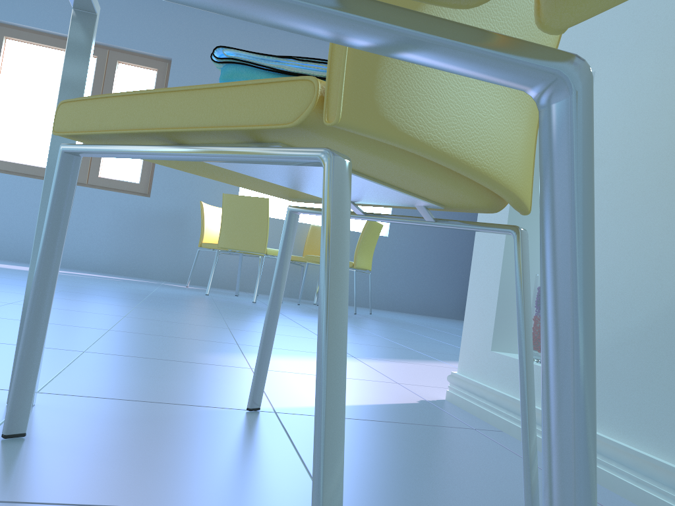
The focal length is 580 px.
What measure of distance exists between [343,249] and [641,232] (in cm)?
58

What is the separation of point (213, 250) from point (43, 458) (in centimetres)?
412

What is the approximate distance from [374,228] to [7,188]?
3.10 metres

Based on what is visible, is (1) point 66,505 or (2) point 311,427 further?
(2) point 311,427

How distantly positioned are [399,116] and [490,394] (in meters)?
0.79

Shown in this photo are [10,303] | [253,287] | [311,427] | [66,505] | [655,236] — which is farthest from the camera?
[253,287]

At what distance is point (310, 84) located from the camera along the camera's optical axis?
426 mm

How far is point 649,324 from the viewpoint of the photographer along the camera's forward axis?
2.51 ft

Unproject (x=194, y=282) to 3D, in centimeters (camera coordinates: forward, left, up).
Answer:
(524, 128, -27)

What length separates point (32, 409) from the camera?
77 centimetres

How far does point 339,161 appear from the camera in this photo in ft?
1.34

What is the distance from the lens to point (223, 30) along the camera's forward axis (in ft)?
17.5

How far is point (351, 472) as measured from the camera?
692 millimetres

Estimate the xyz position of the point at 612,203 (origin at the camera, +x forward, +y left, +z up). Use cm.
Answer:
(87, -41, 7)

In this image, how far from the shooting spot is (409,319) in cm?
451

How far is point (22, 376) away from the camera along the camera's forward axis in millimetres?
639

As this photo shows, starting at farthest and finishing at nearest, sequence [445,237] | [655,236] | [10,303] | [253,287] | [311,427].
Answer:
[445,237], [253,287], [10,303], [311,427], [655,236]

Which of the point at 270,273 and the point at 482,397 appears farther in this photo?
the point at 270,273

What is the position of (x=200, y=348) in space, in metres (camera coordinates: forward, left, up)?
(1.50, 0.35, -0.25)

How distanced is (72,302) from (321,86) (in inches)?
80.7

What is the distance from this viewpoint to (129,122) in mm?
559

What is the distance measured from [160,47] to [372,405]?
4.89 metres
